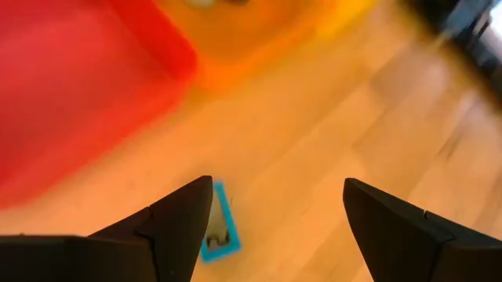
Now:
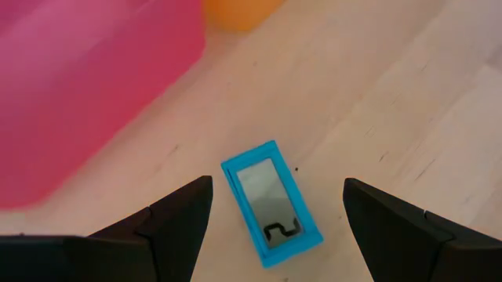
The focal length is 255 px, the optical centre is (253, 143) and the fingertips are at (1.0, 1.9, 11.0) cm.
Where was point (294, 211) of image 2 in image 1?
[227, 229]
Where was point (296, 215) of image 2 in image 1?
[228, 231]
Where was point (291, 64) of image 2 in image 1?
[240, 125]
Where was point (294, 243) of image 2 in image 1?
[223, 250]
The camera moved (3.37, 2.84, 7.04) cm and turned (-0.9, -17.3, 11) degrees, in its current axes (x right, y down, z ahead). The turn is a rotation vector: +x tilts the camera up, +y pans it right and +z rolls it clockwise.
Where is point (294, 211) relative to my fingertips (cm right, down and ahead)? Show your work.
In image 1: (227, 229)
Lens distortion: small
Corrected for the turn = (227, 229) rotated by (0.9, 17.3, -11) degrees = (321, 223)
Disparity in x = 321 - 294 = 27 px
Pixels from centre = 321 - 253 = 68 px
Depth = (focal length × move right - pixels from centre × move ahead) / disparity = (255 × 3.37 - 68 × 7.04) / 27 = (859.35 - 478.72) / 27 = 380.63 / 27 = 14.1 cm
Right of the camera = (x - centre x) × depth / focal length = (294 - 253) × 14.1 / 255 = 2.3 cm
Down from the camera = (y - centre y) × depth / focal length = (211 - 143) × 14.1 / 255 = 3.8 cm
From the fingertips = (right, down, depth) - fingertips = (2.3, 3.8, 14.1) - (1.0, 1.9, 11.0) = (1.3, 1.9, 3.1) cm
Would the fingertips close on that exact spot? no
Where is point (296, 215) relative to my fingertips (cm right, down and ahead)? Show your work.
In image 1: (228, 231)
Lens distortion: small
Corrected for the turn = (228, 231) rotated by (0.9, 17.3, -11) degrees = (323, 224)
Disparity in x = 323 - 296 = 27 px
Pixels from centre = 323 - 253 = 70 px
Depth = (focal length × move right - pixels from centre × move ahead) / disparity = (255 × 3.37 - 70 × 7.04) / 27 = (859.35 - 492.8) / 27 = 366.55 / 27 = 13.6 cm
Right of the camera = (x - centre x) × depth / focal length = (296 - 253) × 13.6 / 255 = 2.3 cm
Down from the camera = (y - centre y) × depth / focal length = (215 - 143) × 13.6 / 255 = 3.8 cm
From the fingertips = (right, down, depth) - fingertips = (2.3, 3.8, 13.6) - (1.0, 1.9, 11.0) = (1.3, 1.9, 2.6) cm
Would the fingertips close on that exact spot? no
